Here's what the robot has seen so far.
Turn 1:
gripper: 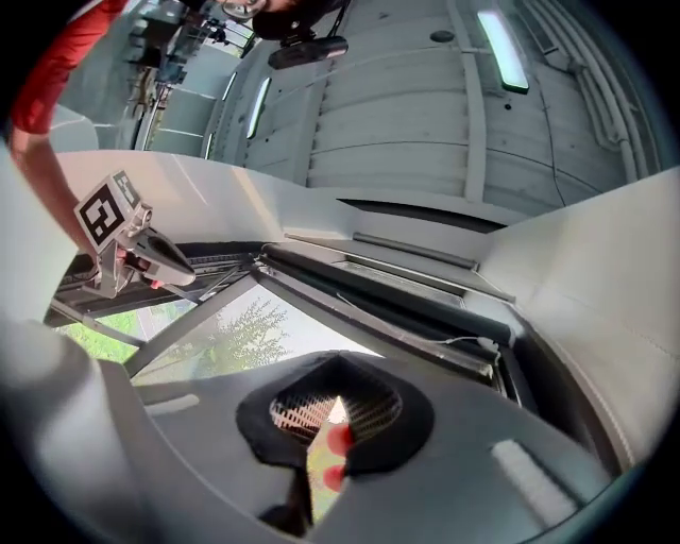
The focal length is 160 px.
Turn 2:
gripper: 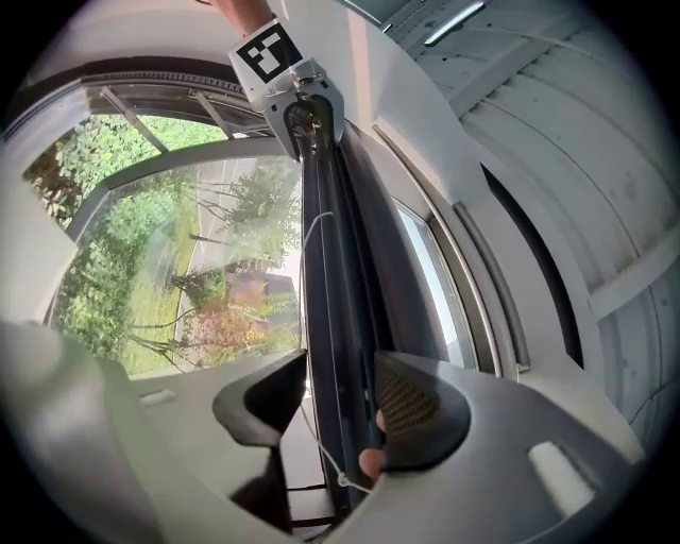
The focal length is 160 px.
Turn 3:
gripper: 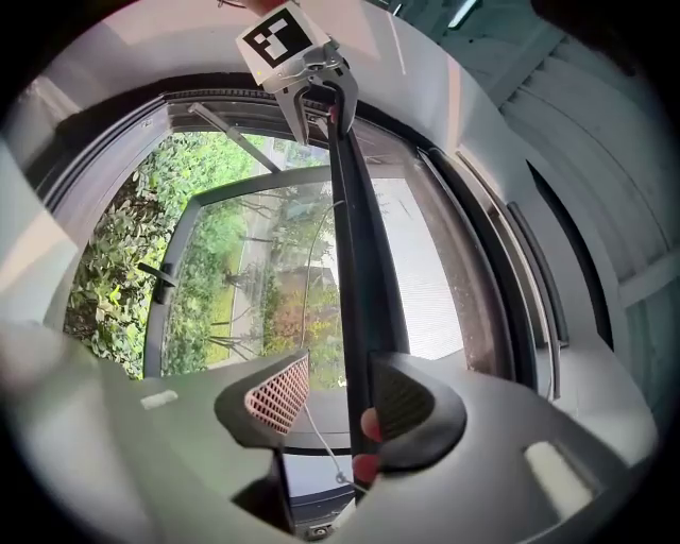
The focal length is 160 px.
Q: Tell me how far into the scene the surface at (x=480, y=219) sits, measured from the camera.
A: Somewhere near 0.274 m.
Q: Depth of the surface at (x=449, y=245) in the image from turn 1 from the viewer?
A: Close to 0.774 m.
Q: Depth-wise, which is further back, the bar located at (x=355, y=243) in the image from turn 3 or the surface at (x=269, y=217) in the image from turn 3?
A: That's the surface at (x=269, y=217) in the image from turn 3.
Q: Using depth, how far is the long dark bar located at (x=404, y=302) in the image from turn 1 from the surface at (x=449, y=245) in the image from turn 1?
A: roughly 0.722 m
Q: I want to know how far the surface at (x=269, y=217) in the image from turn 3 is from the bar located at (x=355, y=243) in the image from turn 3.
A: Straight line: 0.387 m.
